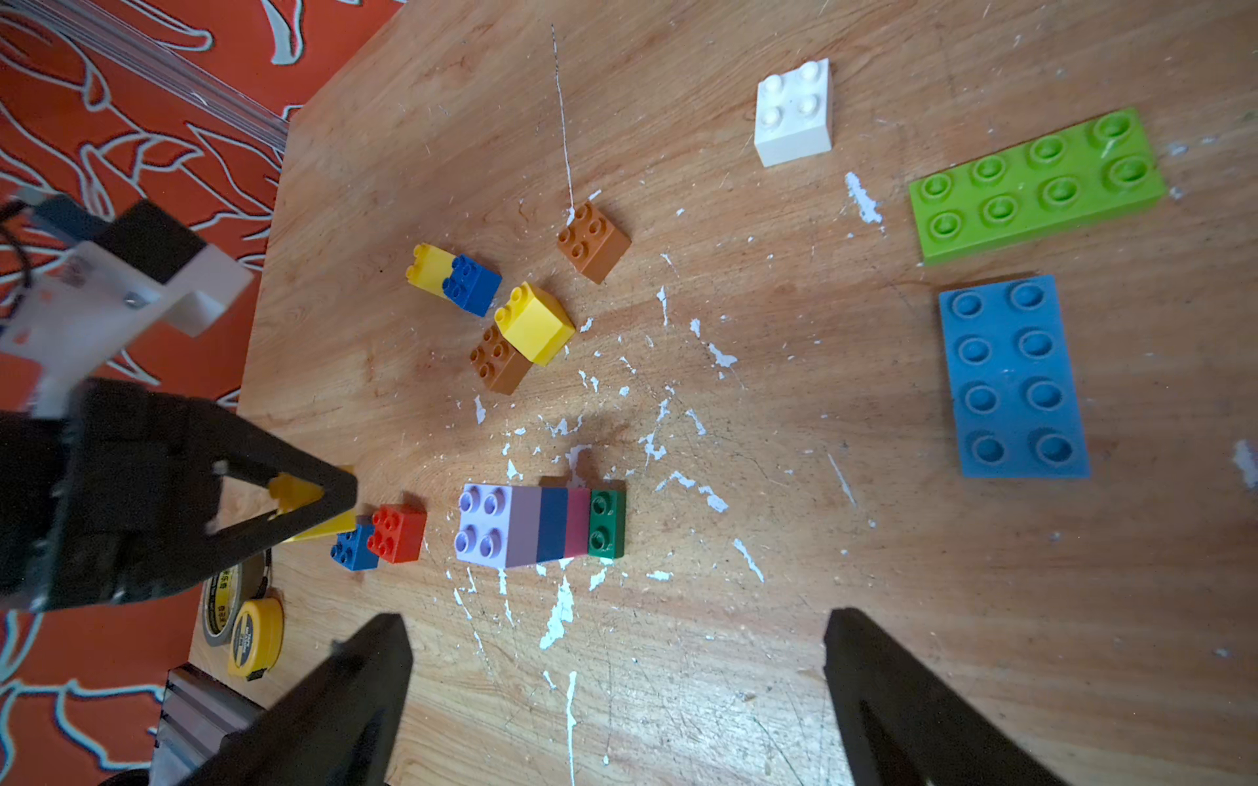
Across the image, toward the lime plate near [1034, 184], which way does the tape roll need to go? Left or right?
[A] right [B] left
A
Does the light blue plate near [1011, 377] lie closer to the camera than the tape roll, or farther from it?
[A] farther [B] closer
B
To end up at the tape roll, should the light blue plate near [1011, 377] be nudged left or right?
[A] right [B] left
B
Destination is the lime plate near [1034, 184]. Moving the tape roll there: closer to the camera or farther from the camera?
[A] farther [B] closer
B
The lime plate near [1034, 184] won't move. To reach it, does the tape roll go up or down in the image?
[A] down [B] up
B
In the image, should the light blue plate near [1011, 377] move up or down to reach the tape roll?
[A] up [B] down
B
